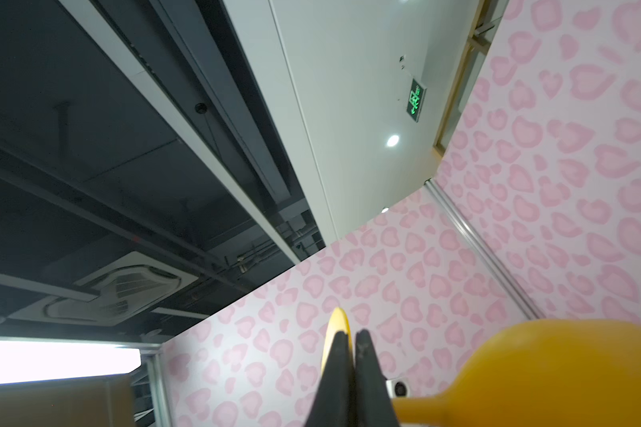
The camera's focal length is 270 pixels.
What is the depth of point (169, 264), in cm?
252.4
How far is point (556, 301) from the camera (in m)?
0.711
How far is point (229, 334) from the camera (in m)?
0.836
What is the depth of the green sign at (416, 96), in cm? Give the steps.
Actual span ≈ 25.8 cm
Edges: (411, 117), (419, 84)
Span in the image = √((419 - 411)² + (117 - 84)²) = 34 px
Depth = focal length × actual span / span in the image = 270 × 25.8 / 34 = 204.9 cm
